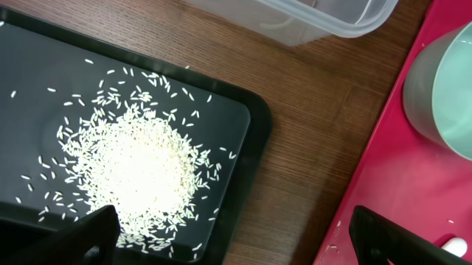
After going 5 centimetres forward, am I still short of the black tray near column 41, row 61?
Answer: yes
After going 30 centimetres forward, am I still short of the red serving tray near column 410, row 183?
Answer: no
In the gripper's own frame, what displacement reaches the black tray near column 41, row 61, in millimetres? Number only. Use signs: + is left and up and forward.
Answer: (+156, +40, +125)
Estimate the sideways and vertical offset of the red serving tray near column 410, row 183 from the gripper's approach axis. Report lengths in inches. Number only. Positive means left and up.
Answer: (-7.1, -3.2)
